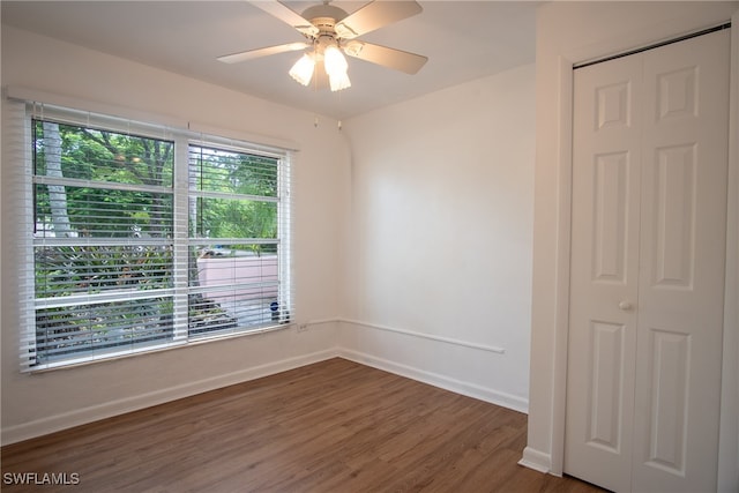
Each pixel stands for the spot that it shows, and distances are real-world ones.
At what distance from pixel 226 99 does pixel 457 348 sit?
118 inches

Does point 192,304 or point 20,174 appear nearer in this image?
point 20,174

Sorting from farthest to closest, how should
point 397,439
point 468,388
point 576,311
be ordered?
1. point 468,388
2. point 397,439
3. point 576,311

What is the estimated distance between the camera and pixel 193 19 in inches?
89.4

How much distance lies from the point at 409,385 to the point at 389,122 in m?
2.55

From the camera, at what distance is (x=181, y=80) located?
3098 mm

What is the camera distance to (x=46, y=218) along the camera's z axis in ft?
8.34

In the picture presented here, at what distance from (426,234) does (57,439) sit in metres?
3.11

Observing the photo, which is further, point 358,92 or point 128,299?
point 358,92

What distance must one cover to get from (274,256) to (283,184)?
75cm

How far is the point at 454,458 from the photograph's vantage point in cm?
227

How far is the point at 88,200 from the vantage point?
270 centimetres

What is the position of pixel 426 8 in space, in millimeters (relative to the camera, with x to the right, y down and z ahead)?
(325, -1353, 2139)

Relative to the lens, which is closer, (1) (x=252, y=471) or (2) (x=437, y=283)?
(1) (x=252, y=471)

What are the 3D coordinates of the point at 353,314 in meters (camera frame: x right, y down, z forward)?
(-0.17, 0.76, 4.20)

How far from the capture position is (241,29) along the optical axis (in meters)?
2.39

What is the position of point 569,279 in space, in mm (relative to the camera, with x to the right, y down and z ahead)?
(1121, 187, 2104)

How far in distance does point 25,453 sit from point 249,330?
167 centimetres

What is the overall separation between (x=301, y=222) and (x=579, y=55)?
2.80 meters

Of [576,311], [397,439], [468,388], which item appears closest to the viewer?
[576,311]

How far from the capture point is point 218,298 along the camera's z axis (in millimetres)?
3404

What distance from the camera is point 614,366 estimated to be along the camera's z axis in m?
1.96

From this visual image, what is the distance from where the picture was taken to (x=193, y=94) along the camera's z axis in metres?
3.17
